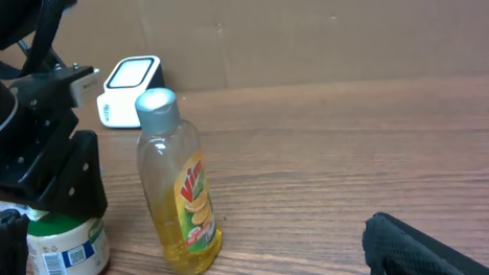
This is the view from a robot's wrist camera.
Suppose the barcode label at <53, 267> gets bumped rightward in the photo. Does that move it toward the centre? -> yes
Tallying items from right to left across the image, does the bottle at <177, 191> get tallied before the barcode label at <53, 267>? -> yes
